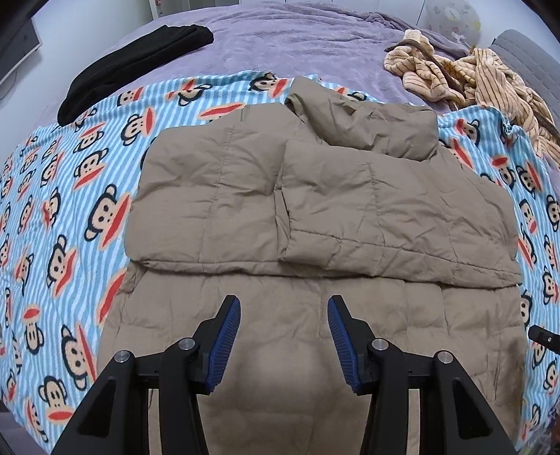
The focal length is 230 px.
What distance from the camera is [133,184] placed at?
0.826ft

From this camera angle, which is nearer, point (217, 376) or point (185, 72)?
point (217, 376)

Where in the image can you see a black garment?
[134,62]

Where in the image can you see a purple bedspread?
[281, 39]

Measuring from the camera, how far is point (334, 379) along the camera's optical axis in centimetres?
13.6

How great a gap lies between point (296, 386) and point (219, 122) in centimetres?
29.2

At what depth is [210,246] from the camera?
0.183m

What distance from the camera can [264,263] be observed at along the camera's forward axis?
186 millimetres

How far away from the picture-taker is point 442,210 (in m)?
0.210

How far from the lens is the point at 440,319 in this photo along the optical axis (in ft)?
0.575

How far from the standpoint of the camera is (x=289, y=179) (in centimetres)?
21.4

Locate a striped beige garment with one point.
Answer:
[476,76]

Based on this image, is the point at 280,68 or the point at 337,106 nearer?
the point at 337,106

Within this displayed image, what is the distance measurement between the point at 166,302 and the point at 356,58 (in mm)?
667

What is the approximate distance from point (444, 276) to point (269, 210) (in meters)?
0.194

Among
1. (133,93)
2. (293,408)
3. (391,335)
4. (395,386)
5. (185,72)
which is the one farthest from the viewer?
(185,72)

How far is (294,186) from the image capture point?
8.34 inches

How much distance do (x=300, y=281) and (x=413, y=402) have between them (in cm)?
16.3

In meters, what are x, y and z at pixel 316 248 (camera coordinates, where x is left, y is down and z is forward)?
(-0.030, 0.017, 0.181)

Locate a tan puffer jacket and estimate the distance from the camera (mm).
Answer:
(318, 197), 209 mm

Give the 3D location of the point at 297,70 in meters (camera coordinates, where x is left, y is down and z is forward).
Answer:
(-0.036, -0.336, 0.397)

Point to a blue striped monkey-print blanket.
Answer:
(61, 219)
